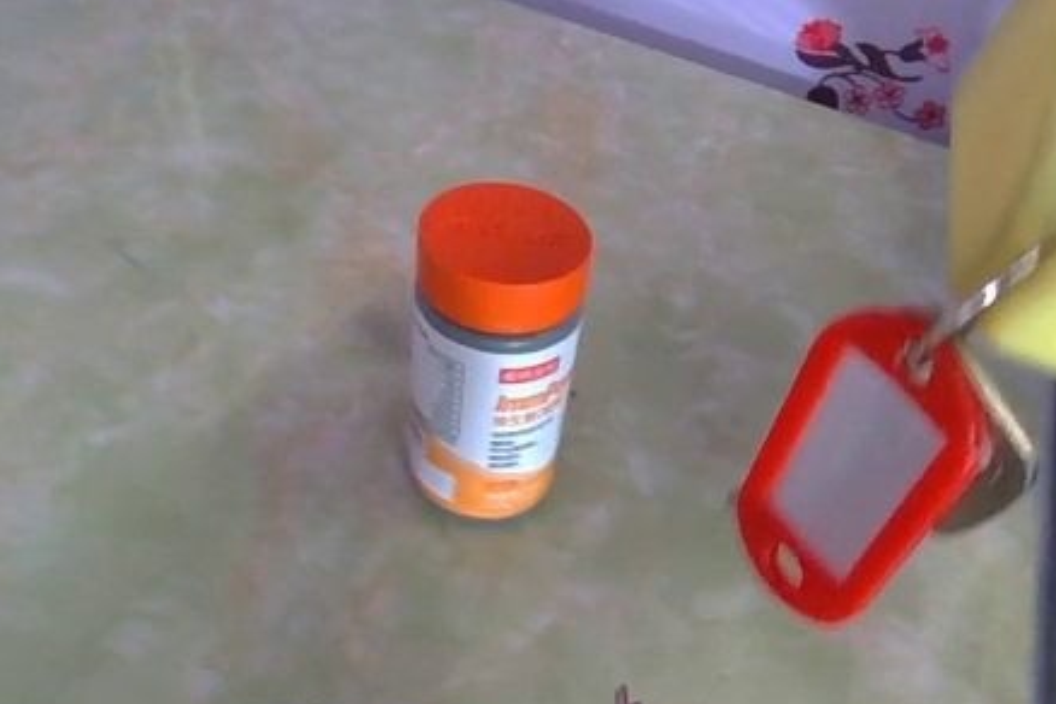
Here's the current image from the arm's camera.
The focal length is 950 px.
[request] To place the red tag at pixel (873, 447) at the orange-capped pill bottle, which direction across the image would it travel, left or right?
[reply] Left
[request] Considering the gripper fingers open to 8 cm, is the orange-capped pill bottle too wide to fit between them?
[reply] Nope
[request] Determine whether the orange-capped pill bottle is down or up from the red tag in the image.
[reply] Up
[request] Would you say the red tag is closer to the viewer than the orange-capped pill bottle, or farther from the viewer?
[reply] Closer
